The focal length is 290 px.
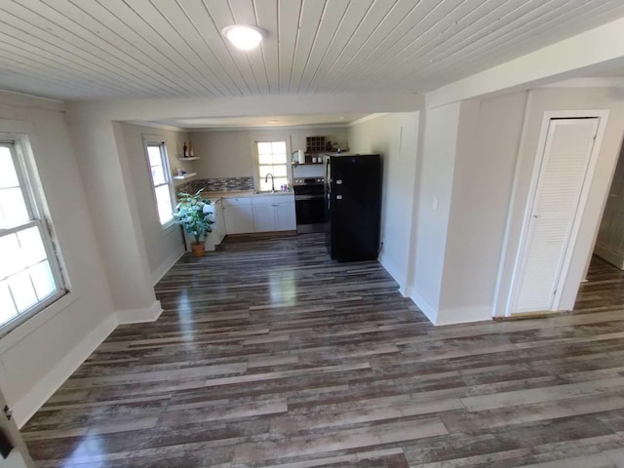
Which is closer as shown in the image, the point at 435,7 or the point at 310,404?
the point at 435,7

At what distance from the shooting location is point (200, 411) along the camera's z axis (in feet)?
6.72

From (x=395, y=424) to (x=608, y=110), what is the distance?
3.06 meters

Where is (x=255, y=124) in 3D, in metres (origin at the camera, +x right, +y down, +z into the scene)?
(-1.02, -2.00, 5.33)

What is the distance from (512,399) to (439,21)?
2.38 metres

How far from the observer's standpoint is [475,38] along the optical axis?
1350 millimetres

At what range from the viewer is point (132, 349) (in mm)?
2711

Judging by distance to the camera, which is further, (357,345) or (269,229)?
(269,229)

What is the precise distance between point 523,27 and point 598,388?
8.15 ft

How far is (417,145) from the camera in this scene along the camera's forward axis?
3029 mm

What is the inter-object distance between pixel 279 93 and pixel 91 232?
2.21 metres

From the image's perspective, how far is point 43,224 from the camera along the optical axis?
2.30 metres

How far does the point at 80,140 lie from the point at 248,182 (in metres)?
3.75

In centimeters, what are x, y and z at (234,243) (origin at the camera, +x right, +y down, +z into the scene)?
(-146, 17, 552)

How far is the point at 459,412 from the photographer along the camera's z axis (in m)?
1.98

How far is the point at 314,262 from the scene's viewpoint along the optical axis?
177 inches

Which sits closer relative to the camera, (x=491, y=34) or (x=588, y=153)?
(x=491, y=34)

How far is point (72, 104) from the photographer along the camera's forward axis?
99.8 inches

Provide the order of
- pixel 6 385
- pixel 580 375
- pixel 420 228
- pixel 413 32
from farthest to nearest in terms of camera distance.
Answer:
1. pixel 420 228
2. pixel 580 375
3. pixel 6 385
4. pixel 413 32

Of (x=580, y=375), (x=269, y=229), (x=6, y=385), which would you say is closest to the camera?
(x=6, y=385)

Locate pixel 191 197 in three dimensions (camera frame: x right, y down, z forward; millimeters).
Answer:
(-1990, -604, 4840)

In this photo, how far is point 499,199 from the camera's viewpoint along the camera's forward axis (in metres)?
2.64

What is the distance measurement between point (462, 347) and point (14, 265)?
11.8 feet
